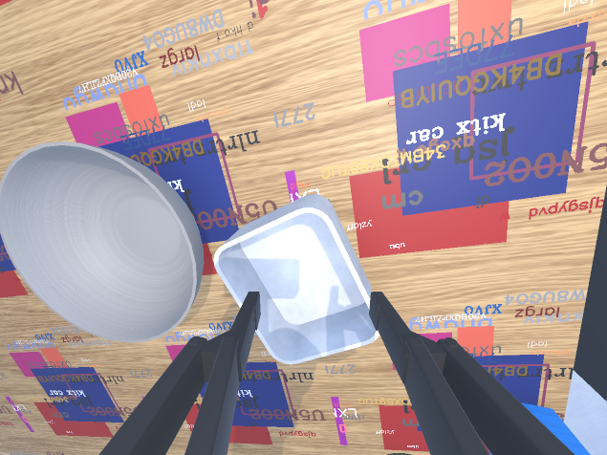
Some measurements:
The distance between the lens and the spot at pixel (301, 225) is 10.0 in.
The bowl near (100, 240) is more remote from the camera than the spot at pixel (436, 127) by 2.6 in.
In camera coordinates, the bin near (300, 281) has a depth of 10.9 in.
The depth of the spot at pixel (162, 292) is 11.1 in.
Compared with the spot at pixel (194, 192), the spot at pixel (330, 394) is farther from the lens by 2.8 in.
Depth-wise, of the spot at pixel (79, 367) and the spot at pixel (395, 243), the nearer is the spot at pixel (395, 243).
